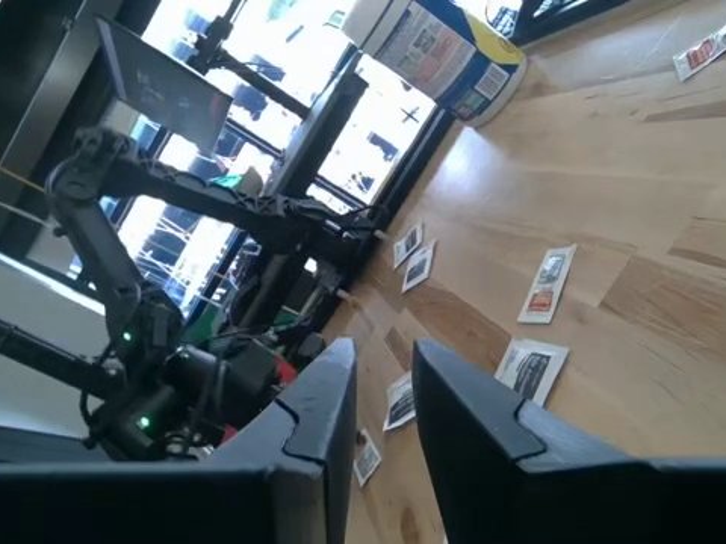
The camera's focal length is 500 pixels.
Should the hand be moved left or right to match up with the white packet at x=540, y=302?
right
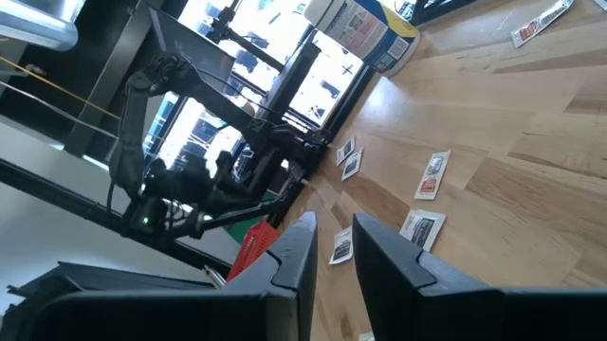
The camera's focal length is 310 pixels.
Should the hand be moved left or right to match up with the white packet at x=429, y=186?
right
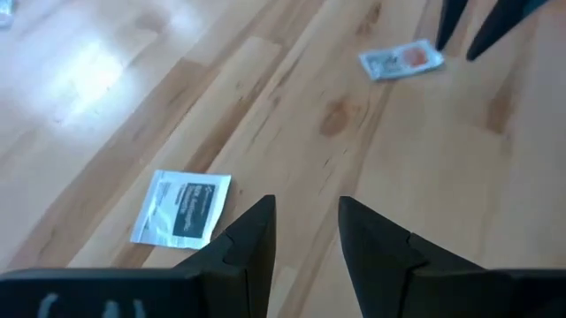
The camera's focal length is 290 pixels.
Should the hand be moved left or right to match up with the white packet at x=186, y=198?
left
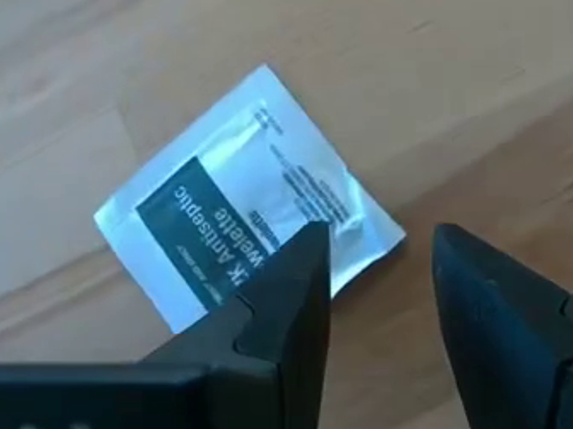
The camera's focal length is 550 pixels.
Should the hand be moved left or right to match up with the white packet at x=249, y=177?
left
